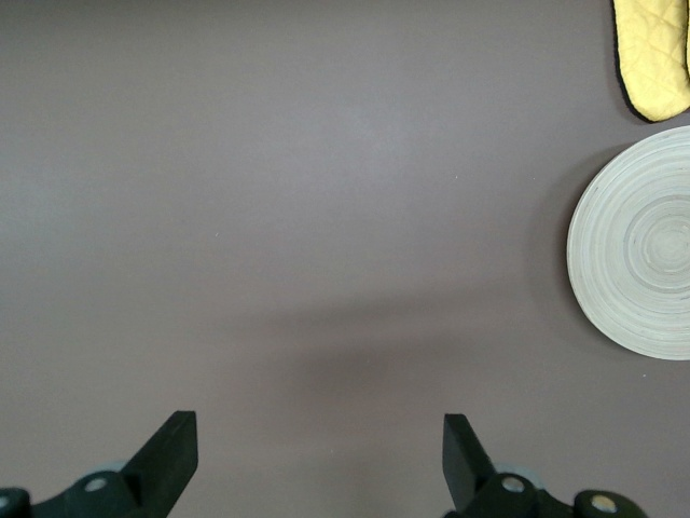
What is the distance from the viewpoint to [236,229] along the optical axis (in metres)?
0.573

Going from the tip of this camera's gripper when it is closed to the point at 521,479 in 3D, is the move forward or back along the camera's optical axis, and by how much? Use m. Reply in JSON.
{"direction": "back", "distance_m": 0.059}

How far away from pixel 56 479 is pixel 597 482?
80.5cm

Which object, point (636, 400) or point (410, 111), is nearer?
point (410, 111)

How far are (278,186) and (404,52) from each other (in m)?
0.238

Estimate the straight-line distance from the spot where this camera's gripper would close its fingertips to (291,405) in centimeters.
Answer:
46.6

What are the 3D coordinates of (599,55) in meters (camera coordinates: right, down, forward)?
(0.320, -0.265, 0.526)

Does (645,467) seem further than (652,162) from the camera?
Yes

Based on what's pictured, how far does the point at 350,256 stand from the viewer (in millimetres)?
571

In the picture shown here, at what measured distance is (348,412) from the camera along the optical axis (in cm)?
59.9

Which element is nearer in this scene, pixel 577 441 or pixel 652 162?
pixel 652 162

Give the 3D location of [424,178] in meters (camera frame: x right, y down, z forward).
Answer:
(0.101, -0.113, 0.554)

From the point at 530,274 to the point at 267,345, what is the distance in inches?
14.82

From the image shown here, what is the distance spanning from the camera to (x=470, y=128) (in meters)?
0.544

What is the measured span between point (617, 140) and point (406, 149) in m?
0.273

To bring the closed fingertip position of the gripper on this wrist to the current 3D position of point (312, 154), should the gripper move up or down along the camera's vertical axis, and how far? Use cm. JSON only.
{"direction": "up", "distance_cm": 20.7}

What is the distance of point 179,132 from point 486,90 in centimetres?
41.0

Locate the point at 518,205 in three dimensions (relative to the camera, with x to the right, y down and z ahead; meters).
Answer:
(0.226, -0.077, 0.554)

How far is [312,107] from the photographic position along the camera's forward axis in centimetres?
54.9

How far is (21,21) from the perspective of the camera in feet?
1.808

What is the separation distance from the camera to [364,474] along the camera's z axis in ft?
2.002

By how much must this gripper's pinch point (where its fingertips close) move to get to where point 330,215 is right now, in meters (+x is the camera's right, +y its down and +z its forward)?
(-0.014, -0.128, 0.401)

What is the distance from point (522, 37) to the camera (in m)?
0.527

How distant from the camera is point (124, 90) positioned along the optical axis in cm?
55.6

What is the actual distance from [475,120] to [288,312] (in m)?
0.359
